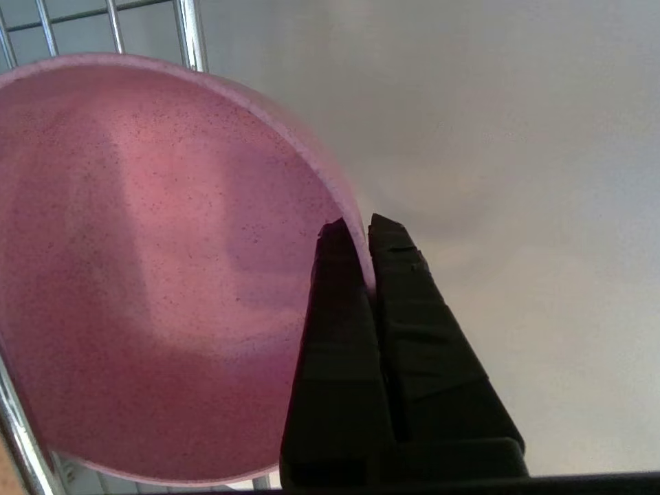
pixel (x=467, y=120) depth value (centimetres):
19.7
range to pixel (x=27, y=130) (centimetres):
13.8
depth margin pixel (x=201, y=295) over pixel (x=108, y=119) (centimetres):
3.1
